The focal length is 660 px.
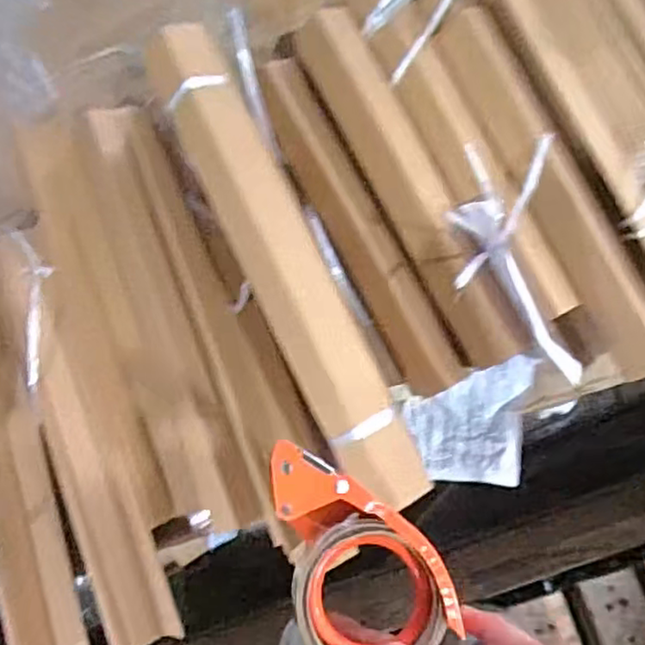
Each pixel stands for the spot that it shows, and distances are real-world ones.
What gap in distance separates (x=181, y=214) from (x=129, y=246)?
0.099m

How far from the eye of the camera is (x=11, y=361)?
0.822m

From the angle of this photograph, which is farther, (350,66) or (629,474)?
(629,474)

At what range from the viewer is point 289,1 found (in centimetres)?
87.0

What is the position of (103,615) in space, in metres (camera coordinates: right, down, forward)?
(-0.256, 0.343, 0.766)

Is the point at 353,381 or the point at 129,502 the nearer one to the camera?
the point at 353,381

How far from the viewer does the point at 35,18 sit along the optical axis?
88.4 cm

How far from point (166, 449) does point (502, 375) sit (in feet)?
1.367

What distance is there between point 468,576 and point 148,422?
576mm

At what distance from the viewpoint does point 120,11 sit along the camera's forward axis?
3.007 feet

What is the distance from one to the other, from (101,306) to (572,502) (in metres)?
0.793

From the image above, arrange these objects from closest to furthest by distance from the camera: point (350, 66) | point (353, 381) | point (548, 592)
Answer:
point (353, 381) → point (350, 66) → point (548, 592)

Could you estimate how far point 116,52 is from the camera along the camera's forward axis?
898 millimetres

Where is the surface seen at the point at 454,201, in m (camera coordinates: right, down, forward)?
(0.152, -0.139, 0.769)

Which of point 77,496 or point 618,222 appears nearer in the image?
point 618,222

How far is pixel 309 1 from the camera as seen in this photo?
0.859m

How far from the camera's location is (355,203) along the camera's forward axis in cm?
77.5

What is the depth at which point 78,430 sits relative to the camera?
791 mm

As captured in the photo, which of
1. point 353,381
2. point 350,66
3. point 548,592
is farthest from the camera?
point 548,592

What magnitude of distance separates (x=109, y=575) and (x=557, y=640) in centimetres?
63.5

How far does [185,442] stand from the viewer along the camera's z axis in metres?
0.772

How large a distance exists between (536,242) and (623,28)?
0.880 feet

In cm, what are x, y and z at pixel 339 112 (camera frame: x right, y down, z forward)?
(2.0, -24.8, 78.6)
